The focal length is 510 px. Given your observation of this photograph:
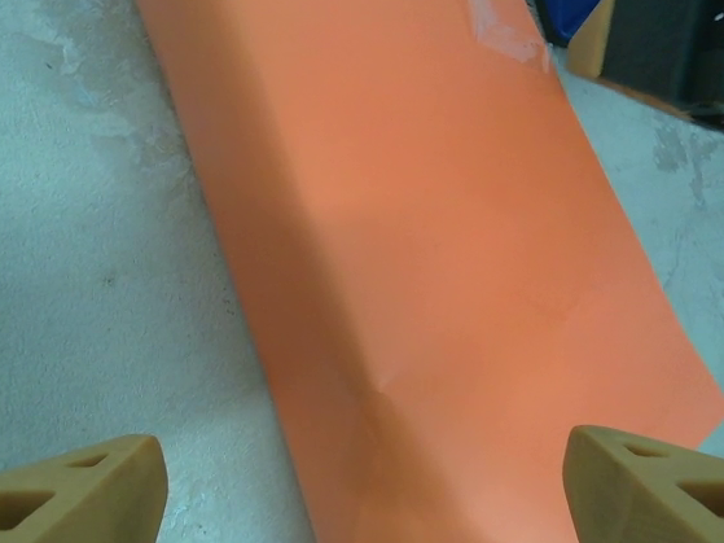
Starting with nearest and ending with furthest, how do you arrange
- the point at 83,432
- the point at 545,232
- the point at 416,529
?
the point at 416,529 < the point at 83,432 < the point at 545,232

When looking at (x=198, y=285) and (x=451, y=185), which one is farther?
(x=198, y=285)

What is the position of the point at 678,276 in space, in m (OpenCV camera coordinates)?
(0.234, 0.004, 0.373)

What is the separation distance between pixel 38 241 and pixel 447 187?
0.442 ft

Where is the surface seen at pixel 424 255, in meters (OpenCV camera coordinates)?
(0.018, -0.005, 0.150)

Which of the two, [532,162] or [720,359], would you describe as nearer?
[532,162]

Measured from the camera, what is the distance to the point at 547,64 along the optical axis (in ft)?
0.686

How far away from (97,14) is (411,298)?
0.547 feet

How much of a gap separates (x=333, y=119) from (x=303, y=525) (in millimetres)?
143

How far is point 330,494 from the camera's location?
6.15 inches

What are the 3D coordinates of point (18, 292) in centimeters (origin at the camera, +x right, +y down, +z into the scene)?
(-10.8, 0.7, 15.6)

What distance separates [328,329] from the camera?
0.455ft

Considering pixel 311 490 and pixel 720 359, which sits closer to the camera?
pixel 311 490

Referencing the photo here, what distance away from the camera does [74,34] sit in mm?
186

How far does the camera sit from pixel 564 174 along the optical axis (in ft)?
0.632

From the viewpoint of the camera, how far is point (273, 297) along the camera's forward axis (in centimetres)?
16.1

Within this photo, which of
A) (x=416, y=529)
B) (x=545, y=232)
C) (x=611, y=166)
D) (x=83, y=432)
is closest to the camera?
(x=416, y=529)

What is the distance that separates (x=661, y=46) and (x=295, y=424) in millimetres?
199

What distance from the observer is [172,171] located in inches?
7.59

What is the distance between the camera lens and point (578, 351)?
169 mm

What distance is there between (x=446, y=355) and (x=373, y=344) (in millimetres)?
23

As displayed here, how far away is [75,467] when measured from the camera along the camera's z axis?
7.7cm

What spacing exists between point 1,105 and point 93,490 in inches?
6.09
